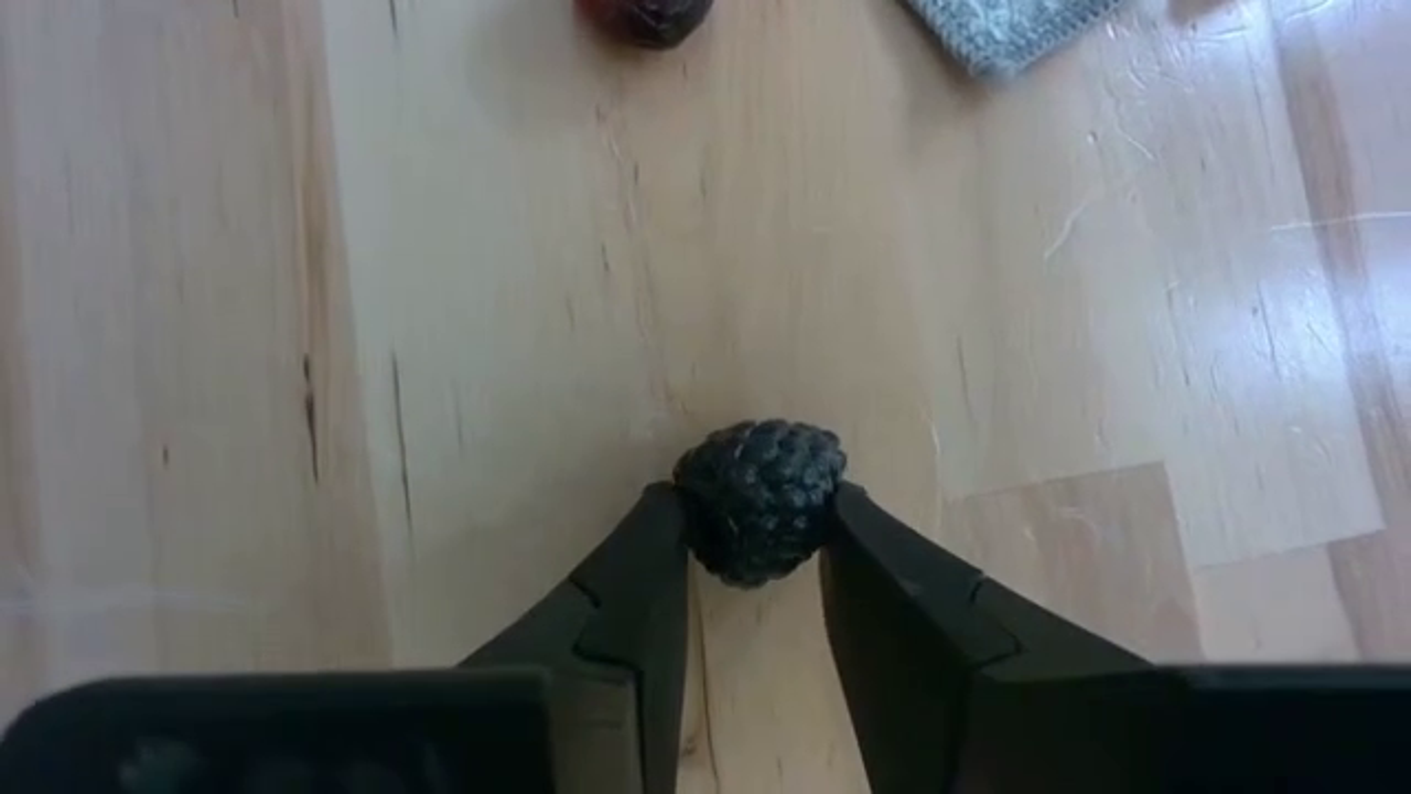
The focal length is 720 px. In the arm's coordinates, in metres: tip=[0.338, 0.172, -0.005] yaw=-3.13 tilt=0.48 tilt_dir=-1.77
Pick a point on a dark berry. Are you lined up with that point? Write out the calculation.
Dark berry: pixel (757, 477)
Going straight down, the gripper lands at: (770, 518)
Offset right in the image ≈ -0.003 m
Offset up in the image ≈ 0.006 m
Image right, in the arm's axes = (cos(yaw), sin(yaw)) = (cos(-3.13), sin(-3.13)) = (-1.000, -0.012)
Image up, in the arm's axes = (-sin(yaw), cos(yaw)) = (0.012, -1.000)
Move = offset right · image right + offset up · image up = -0.003 · (-1.000, -0.012) + 0.006 · (0.012, -1.000) = (0.003, -0.006) m
Goal = tip + move = (0.338, 0.172) + (0.003, -0.006) = (0.341, 0.166) m
Length of the move = √(0.003² + (-0.006)²) = 0.007 m
Lined up (within 0.02 m)? 0.007 < 0.02, so yes
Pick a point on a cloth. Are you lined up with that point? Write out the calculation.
Cloth: pixel (1002, 34)
Going straight down, the gripper lands at: (770, 518)
Offset right in the image ≈ 0.048 m
Offset up in the image ≈ 0.089 m
Image right, in the arm's axes = (cos(yaw), sin(yaw)) = (cos(-3.13), sin(-3.13)) = (-1.000, -0.012)
Image up, in the arm's axes = (-sin(yaw), cos(yaw)) = (0.012, -1.000)
Move = offset right · image right + offset up · image up = 0.048 · (-1.000, -0.012) + 0.089 · (0.012, -1.000) = (-0.047, -0.090) m
Goal = tip + move = (0.338, 0.172) + (-0.047, -0.090) = (0.291, 0.082) m
Length of the move = √((-0.047)² + (-0.090)²) = 0.102 m
Lined up (within 0.02 m)? 0.102 ≥ 0.02, so no
